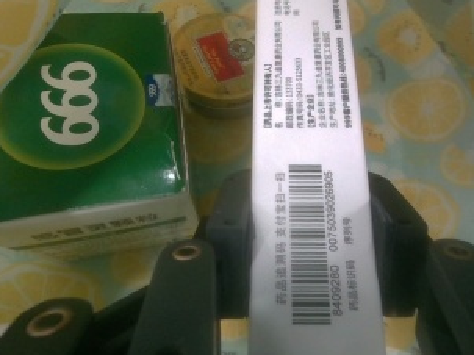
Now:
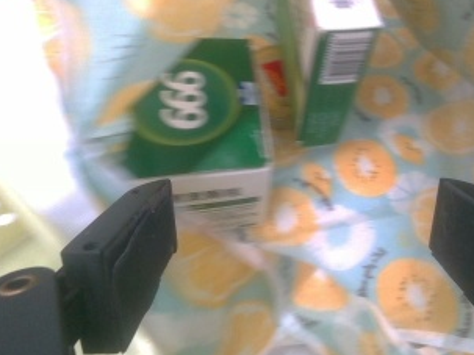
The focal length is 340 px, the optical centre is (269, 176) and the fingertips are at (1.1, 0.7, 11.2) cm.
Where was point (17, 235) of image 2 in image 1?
out of view
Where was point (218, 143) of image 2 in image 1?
[116, 162]
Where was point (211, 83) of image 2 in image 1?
[108, 78]
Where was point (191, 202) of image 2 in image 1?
[91, 232]
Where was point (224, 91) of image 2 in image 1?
[126, 89]
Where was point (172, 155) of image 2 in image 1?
[52, 185]
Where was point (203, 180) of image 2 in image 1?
[99, 213]
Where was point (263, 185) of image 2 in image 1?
[186, 206]
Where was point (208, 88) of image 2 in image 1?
[104, 85]
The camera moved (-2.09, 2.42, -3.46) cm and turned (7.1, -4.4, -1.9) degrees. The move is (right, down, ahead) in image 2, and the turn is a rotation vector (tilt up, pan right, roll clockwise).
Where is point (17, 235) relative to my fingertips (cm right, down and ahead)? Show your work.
Same point in image 1: out of view, so can't triangulate
Depth ≈ 19.9 cm
Right of the camera ≈ -14.9 cm
Down from the camera ≈ 3.5 cm
From the fingertips = (right, down, depth) − fingertips = (-14.9, 3.5, 19.9) − (1.1, 0.7, 11.2) = (-16.0, 2.8, 8.7) cm
If I closed now, would that point be between the fingertips? no
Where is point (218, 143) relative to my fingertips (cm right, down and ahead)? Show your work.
Same point in image 1: (116, 162)
Lens distortion: small
Corrected for the turn = (116, 162) rotated by (-7.1, 4.4, 1.9) degrees = (146, 199)
Shift in x = 146 − 218 = -72 px
Pixels from centre = 146 − 269 = -123 px
Depth = (focal length × move right − pixels from centre × move ahead) ÷ shift = (340 × (-2.09) − (-123) × (-3.46)) ÷ (-72) = (-710.6 − 425.58) ÷ (-72) = -1136.18 ÷ (-72) = 15.8 cm
Right of the camera = (x − centre x) × depth ÷ focal length = (218 − 269) × 15.8 ÷ 340 = -2.4 cm
Down from the camera = (y − centre y) × depth ÷ focal length = (143 − 176) × 15.8 ÷ 340 = -1.5 cm
From the fingertips = (right, down, depth) − fingertips = (-2.4, -1.5, 15.8) − (1.1, 0.7, 11.2) = (-3.5, -2.2, 4.6) cm
If I closed now, would that point be between the fingertips? no
